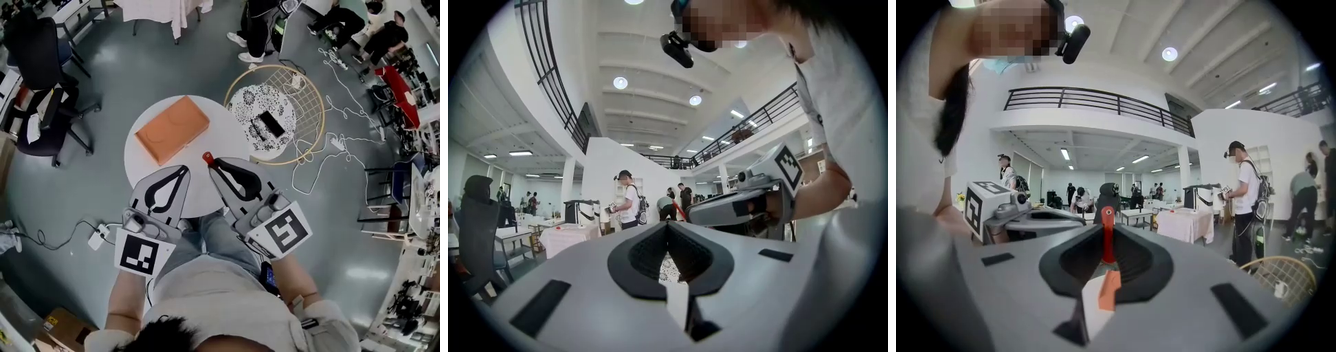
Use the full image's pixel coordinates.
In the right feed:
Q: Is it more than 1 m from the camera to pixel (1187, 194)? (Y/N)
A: Y
